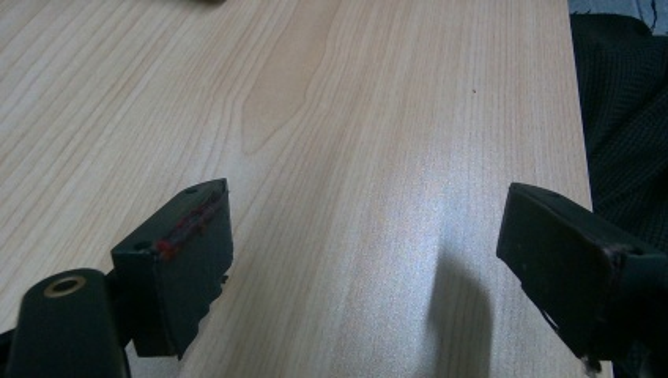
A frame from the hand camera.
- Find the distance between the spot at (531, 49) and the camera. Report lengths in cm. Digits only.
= 16.6
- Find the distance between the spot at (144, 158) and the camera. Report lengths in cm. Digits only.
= 12.4
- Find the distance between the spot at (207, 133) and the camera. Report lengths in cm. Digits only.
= 13.1
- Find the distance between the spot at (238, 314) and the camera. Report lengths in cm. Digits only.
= 10.0
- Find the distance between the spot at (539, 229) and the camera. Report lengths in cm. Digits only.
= 7.8
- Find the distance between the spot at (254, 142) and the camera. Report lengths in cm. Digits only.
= 13.0
